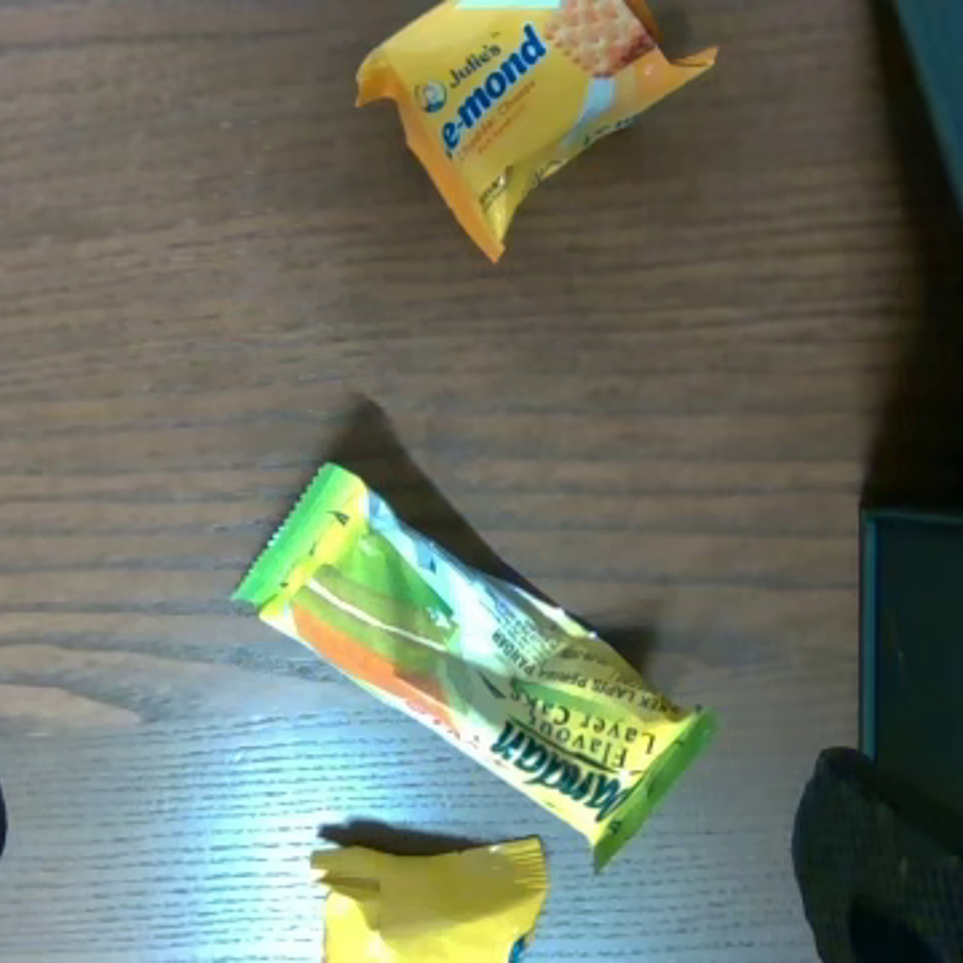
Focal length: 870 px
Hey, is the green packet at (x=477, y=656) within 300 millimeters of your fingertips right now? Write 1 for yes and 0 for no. 1
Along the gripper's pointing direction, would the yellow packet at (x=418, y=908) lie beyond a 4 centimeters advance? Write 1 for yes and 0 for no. 1
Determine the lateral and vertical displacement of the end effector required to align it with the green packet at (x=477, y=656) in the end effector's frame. right by 22 millimeters, down by 67 millimeters
